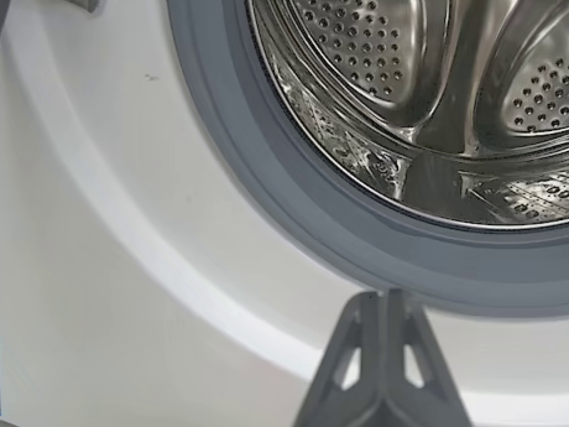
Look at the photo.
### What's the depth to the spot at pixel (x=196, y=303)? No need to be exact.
403 mm

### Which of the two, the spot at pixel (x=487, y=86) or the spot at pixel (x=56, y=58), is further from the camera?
the spot at pixel (x=487, y=86)

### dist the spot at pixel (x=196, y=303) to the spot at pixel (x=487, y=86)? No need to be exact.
437 mm

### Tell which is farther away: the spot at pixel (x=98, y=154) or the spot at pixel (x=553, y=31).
the spot at pixel (x=553, y=31)

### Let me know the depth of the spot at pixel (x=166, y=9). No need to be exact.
324 mm

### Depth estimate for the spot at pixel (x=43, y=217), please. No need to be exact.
393 mm

